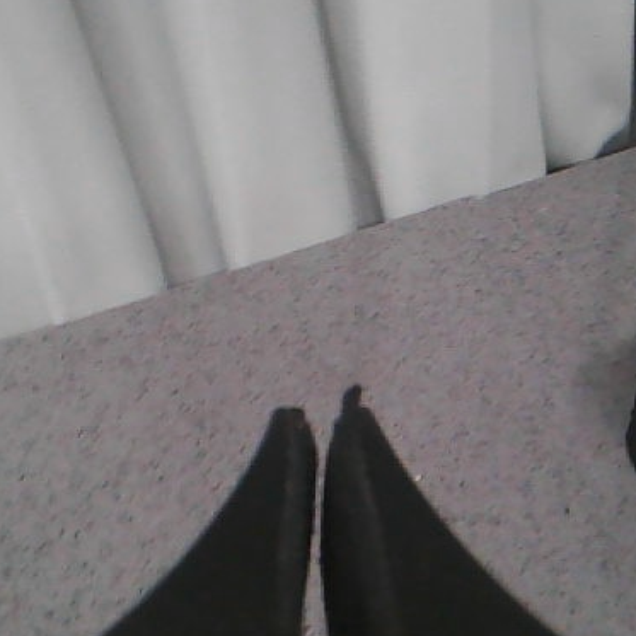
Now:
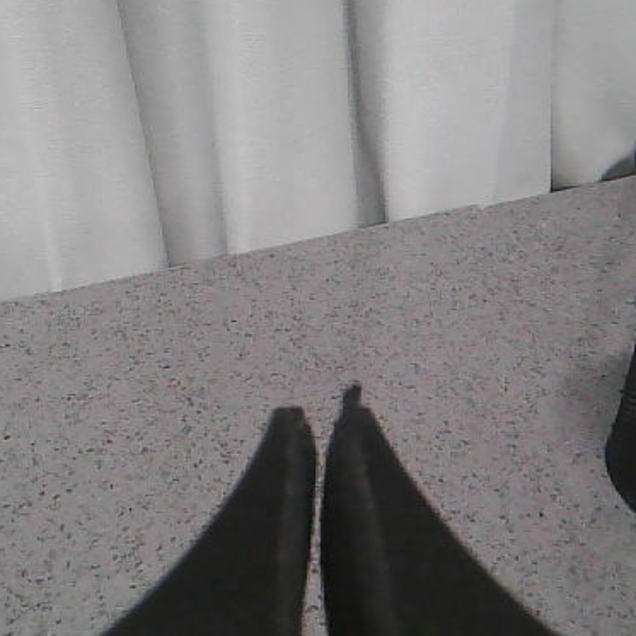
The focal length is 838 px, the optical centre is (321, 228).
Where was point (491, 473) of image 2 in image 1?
[513, 472]
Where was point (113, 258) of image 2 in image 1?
[112, 284]
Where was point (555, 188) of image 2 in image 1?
[551, 170]
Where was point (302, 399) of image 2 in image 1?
[315, 412]
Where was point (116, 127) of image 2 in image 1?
[103, 153]
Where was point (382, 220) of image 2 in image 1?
[380, 219]
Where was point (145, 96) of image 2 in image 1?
[130, 118]
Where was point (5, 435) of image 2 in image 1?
[20, 476]
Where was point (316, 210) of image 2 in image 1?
[313, 216]
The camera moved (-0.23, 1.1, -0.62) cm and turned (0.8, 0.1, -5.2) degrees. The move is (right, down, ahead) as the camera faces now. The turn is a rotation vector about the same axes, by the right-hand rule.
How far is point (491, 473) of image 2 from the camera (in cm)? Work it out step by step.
Match in image 1: (513, 472)
Lens distortion: small
Corrected for the turn = (513, 472) rotated by (-0.8, -0.1, 5.2) degrees = (489, 501)
Disparity in y = 501 - 473 = 28 px
Pixels from centre = 501 - 228 = 273 px
Depth = (focal length * move down - pixels from centre * move ahead) / disparity = (838 * 1.1 - 273 * (-0.62)) / 28 = (921.8 - (-169.26)) / 28 = 1091.06 / 28 = 39.0 cm
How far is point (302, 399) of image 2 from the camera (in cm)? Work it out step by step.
Match in image 1: (315, 412)
Lens distortion: small
Corrected for the turn = (315, 412) rotated by (-0.8, -0.1, 5.2) degrees = (296, 423)
Disparity in y = 423 - 399 = 24 px
Pixels from centre = 423 - 228 = 195 px
Depth = (focal length * move down - pixels from centre * move ahead) / disparity = (838 * 1.1 - 195 * (-0.62)) / 24 = (921.8 - (-120.9)) / 24 = 1042.7 / 24 = 43.4 cm
